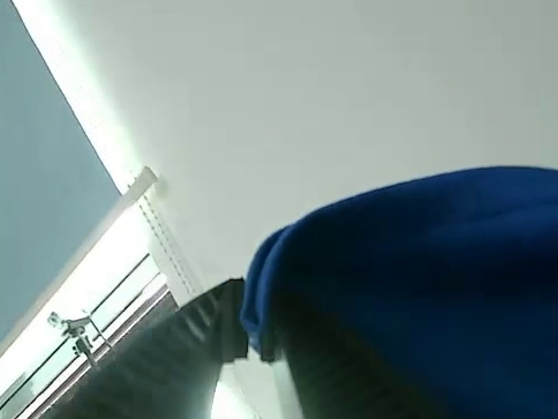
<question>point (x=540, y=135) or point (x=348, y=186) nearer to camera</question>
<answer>Point (x=540, y=135)</answer>
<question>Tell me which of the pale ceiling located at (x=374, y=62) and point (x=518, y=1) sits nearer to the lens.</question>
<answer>Point (x=518, y=1)</answer>
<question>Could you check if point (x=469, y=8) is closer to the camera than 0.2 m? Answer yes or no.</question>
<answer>No</answer>
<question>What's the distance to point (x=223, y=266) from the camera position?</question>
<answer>0.709 m</answer>
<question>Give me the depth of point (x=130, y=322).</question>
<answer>1.005 m</answer>
